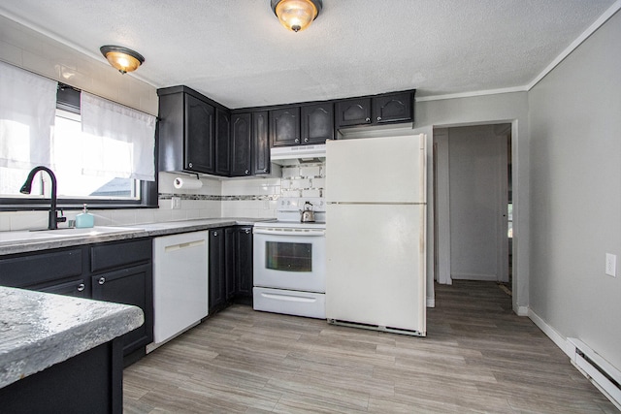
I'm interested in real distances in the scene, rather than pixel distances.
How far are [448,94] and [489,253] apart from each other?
2.52 meters

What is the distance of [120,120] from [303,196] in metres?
1.95

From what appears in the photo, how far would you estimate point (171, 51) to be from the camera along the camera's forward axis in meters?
2.21

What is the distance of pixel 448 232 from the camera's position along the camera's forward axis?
4102 mm

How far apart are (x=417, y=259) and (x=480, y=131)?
2929mm

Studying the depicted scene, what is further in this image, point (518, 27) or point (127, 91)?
point (127, 91)

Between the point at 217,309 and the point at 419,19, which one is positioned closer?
the point at 419,19

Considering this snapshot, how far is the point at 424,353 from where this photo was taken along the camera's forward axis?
7.34 feet

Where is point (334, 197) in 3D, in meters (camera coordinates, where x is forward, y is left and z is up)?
(2.72, -0.22, 0.09)

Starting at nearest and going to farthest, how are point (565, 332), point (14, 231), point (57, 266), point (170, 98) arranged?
1. point (57, 266)
2. point (14, 231)
3. point (565, 332)
4. point (170, 98)

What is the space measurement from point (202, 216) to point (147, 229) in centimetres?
138

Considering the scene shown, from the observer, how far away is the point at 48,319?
0.44 metres

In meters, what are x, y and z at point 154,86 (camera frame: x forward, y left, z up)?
(2.85, 1.48, 1.14)

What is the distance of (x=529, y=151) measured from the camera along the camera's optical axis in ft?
9.48

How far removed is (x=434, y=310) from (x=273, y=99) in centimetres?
281

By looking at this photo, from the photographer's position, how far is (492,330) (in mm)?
2627

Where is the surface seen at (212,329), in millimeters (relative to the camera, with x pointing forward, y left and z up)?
(2637, 868, -1077)

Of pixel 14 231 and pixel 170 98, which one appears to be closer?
pixel 14 231

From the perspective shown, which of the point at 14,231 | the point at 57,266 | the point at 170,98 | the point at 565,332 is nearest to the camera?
the point at 57,266

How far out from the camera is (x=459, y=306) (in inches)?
127

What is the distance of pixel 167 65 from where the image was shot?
95.6 inches

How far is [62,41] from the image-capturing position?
2059 mm

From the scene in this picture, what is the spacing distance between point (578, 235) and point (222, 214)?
3556 millimetres
